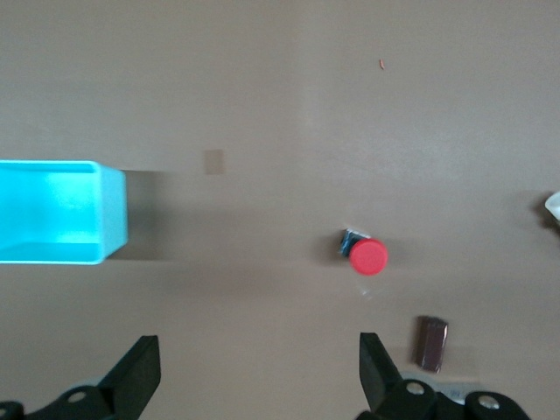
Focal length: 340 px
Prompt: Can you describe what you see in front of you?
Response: I see a plain greyish surface with a bright cyan bin at the left and a small item with a round red top near the middle. A dark, shiny oblong object lies at the lower right, and part of a white object shows at the right edge. Two black gripper fingers reach in from the bottom.

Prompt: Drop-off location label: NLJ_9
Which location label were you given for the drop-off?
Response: The drop-off location label is NLJ_9.

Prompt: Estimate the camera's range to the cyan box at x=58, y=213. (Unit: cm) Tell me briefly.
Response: Close to 42.0 cm.

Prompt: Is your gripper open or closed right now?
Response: Open

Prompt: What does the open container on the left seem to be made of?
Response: Plastic, by the look of it

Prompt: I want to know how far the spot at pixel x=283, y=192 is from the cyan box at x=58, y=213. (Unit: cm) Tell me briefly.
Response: ~28.3 cm

